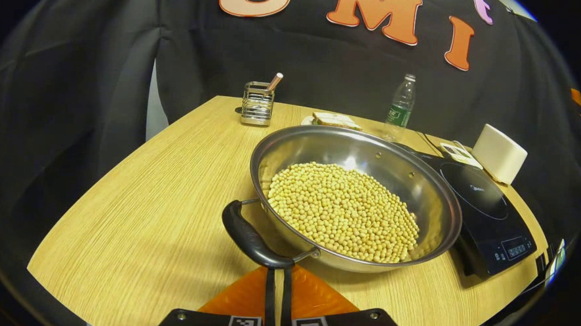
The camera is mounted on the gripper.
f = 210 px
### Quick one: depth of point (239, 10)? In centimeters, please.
It's about 55.0 centimeters away.

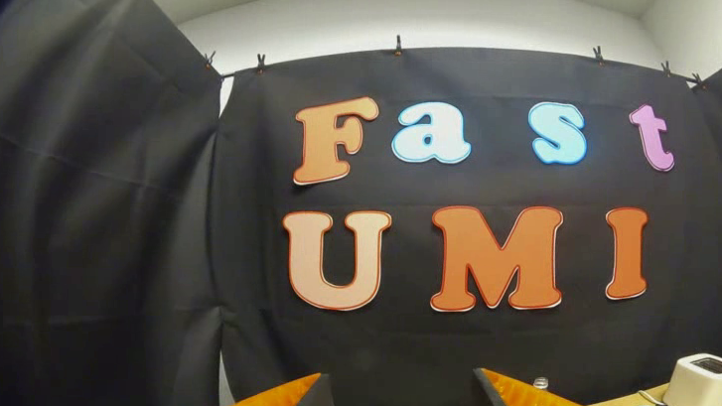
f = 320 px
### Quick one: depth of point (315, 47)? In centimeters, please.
It's about 112.1 centimeters away.

